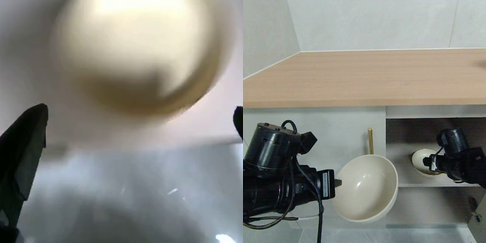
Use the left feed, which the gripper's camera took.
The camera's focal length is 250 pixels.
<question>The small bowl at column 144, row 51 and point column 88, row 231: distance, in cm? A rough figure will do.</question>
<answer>I get 53 centimetres.</answer>
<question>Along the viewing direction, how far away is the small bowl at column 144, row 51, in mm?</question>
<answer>Roughly 203 millimetres from the viewpoint.</answer>
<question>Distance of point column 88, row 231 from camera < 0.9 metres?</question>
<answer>Yep.</answer>
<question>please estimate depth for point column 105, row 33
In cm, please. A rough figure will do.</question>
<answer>Point column 105, row 33 sits about 21 centimetres away.</answer>
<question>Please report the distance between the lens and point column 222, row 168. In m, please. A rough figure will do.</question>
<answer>Its depth is about 0.58 metres.</answer>
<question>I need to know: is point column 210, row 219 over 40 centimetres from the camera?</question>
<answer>Yep.</answer>
